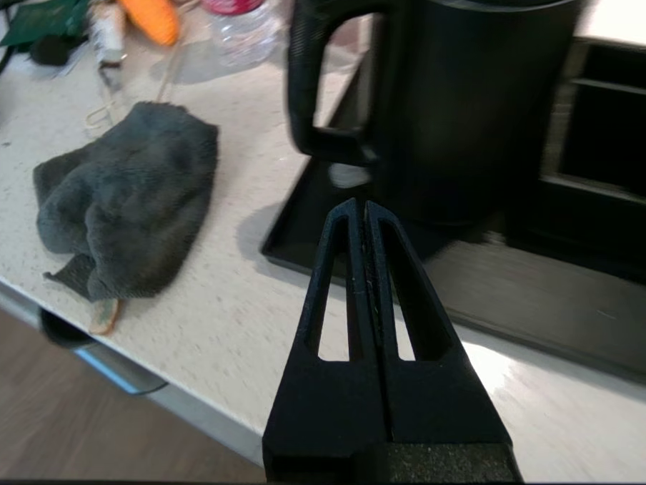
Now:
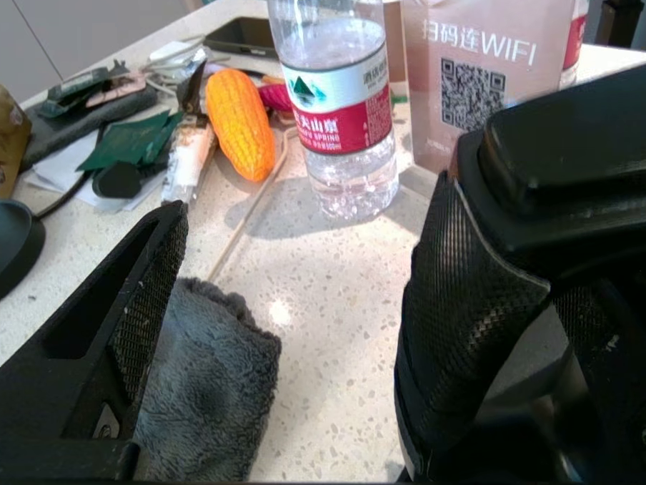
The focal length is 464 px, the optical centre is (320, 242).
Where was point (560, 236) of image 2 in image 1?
[331, 1]
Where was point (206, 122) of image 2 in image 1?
[114, 0]
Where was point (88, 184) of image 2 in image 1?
[14, 57]
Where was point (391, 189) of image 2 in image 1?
[270, 44]
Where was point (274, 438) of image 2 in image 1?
[220, 189]
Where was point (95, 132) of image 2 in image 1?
[0, 13]
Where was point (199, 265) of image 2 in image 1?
hidden
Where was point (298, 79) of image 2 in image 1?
out of view
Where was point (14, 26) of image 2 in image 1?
out of view
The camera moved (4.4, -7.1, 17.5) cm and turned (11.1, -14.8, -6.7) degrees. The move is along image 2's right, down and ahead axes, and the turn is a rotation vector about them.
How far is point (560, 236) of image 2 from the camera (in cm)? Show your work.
In image 1: (331, 1)
Lens distortion: small
Without the rotation = (331, 1) rotated by (-11.1, 14.8, 6.7) degrees = (471, 108)
Parallax in y = 108 − 236 = -128 px
Pixels from centre = 108 − 242 = -134 px
Depth = (focal length × move down − pixels from centre × move ahead) ÷ parallax = (464 × (-7.1) − (-134) × 17.5) ÷ (-128) = (-3294.4 − (-2345)) ÷ (-128) = -949.4 ÷ (-128) = 7.4 cm
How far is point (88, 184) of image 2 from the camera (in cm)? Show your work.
In image 1: (14, 57)
Lens distortion: small
Without the rotation = (14, 57) rotated by (-11.1, 14.8, 6.7) degrees = (189, 147)
Parallax in x = 189 − 88 = 101 px
Pixels from centre = 189 − 320 = -131 px
Depth = (focal length × move right − pixels from centre × move ahead) ÷ parallax = (464 × 4.4 − (-131) × 17.5) ÷ 101 = (2041.6 − (-2292.5)) ÷ 101 = 4334.1 ÷ 101 = 42.9 cm
